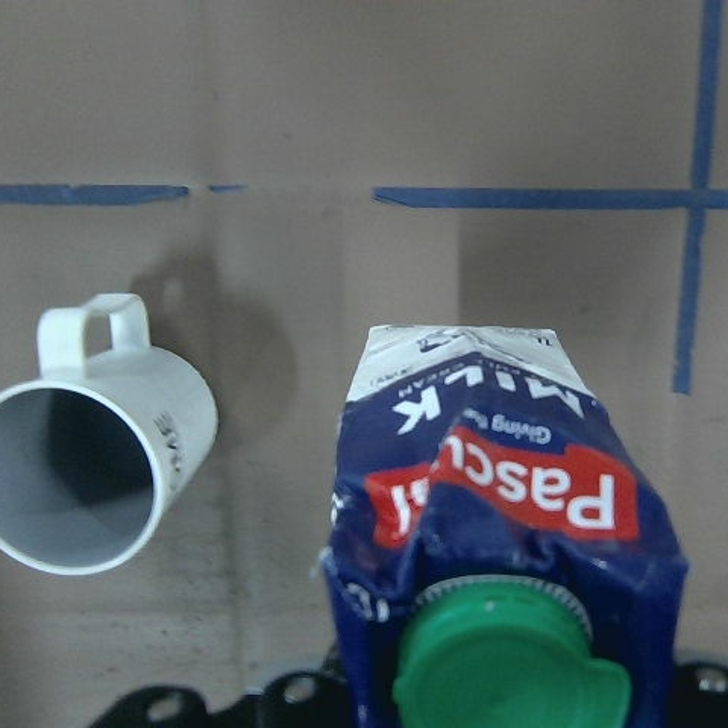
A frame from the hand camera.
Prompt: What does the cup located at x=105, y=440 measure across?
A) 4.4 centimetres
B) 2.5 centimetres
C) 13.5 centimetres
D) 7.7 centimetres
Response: D

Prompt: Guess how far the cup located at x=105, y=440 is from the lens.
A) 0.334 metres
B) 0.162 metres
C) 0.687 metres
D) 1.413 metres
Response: A

